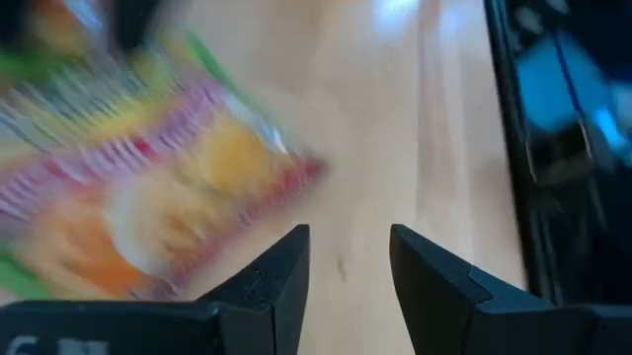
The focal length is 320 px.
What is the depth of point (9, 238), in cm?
13.9
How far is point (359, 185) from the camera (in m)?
0.220
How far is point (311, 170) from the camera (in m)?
0.211
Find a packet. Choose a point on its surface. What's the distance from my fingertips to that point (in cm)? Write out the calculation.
Where the fingertips would meet: at (348, 236), depth ~ 11.0 cm
Packet: at (128, 201), depth ~ 16.3 cm
Ahead = object depth - fingertip depth = 16.3 - 11.0 = 5.3 cm
Right of the fingertips ~ -10.8 cm
Down from the fingertips ~ -0.8 cm
Distance = sqrt(ahead**2 + right**2 + down**2) = sqrt(5.3**2 + (-10.8)**2 + (-0.8)**2) = 12.1 cm
